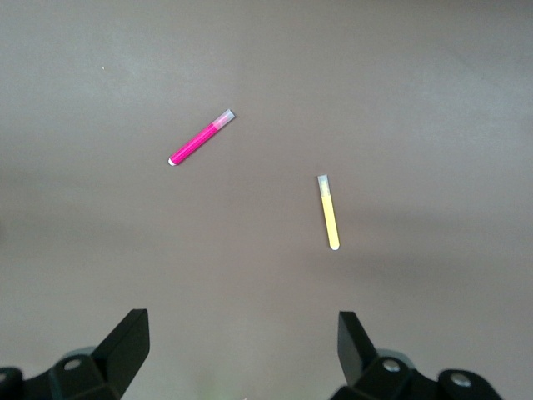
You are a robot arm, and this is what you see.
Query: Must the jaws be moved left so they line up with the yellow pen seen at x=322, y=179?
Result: no
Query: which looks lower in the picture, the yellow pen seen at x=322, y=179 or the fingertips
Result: the fingertips
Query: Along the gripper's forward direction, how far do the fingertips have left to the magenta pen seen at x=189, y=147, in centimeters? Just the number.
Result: 38.1
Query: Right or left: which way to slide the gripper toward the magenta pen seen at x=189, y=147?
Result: left
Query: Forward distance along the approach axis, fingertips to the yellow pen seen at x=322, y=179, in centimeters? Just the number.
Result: 38.8
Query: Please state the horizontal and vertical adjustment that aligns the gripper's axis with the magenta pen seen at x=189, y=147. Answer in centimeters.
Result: left 11.6, then up 10.4
